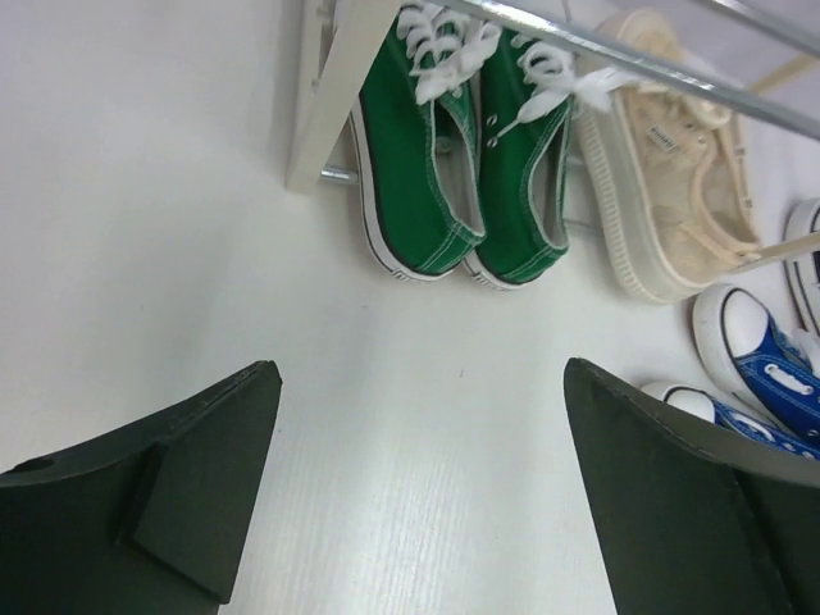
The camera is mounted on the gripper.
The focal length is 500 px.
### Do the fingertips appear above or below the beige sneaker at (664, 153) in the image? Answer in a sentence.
The fingertips appear below the beige sneaker at (664, 153) in the image.

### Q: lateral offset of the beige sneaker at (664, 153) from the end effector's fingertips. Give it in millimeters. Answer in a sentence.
The off-center distance of the beige sneaker at (664, 153) from the gripper centerline is 178 mm right.

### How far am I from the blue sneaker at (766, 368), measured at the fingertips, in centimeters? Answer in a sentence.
The blue sneaker at (766, 368) sits 42.0 cm from the gripper's fingertips.

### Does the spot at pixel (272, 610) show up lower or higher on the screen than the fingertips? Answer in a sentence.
The spot at pixel (272, 610) is lower in the frame.

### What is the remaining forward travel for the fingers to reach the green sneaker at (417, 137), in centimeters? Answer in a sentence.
Ignoring sideways offset, the green sneaker at (417, 137) is ahead of the fingertips along the tool axis by 18.7 cm.

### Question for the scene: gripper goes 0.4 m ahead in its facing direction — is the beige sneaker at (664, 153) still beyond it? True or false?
False

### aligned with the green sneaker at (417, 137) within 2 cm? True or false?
False

